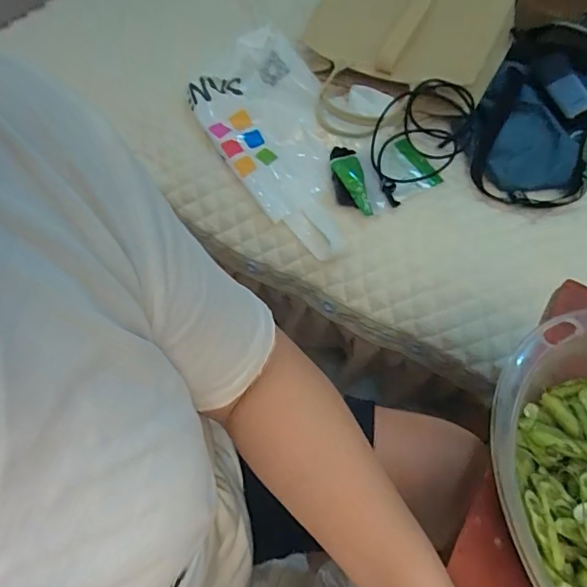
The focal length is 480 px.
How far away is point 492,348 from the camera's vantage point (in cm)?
70.7

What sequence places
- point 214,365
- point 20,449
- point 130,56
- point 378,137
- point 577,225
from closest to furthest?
point 20,449
point 214,365
point 577,225
point 378,137
point 130,56

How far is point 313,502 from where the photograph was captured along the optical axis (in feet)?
1.091

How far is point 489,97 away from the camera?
839 mm

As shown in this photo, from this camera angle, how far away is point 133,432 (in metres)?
0.228

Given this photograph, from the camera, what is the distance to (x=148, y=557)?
238 millimetres

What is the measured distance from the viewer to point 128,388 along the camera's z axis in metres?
0.222

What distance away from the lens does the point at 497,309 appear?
0.699 m

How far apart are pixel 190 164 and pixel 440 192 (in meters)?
0.424

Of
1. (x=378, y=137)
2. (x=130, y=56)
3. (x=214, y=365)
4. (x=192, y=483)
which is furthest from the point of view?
(x=130, y=56)

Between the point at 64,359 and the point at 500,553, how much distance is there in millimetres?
328

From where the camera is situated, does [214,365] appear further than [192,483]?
Yes

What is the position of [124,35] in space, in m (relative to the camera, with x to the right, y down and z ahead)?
(-0.393, -0.600, 1.122)

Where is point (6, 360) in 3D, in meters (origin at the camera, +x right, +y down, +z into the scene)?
(-0.106, 0.025, 0.178)

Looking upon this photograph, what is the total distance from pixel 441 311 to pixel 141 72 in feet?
2.891

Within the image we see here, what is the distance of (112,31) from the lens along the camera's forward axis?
1134 millimetres

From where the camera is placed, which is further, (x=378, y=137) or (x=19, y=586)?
(x=378, y=137)

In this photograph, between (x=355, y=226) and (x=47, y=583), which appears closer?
(x=47, y=583)

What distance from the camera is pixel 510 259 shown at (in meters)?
0.746

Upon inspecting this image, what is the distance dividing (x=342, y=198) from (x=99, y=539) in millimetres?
641

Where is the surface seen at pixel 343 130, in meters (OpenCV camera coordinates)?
(0.081, -0.266, 0.786)

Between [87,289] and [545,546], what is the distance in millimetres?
304

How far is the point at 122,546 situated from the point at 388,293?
1.937 feet
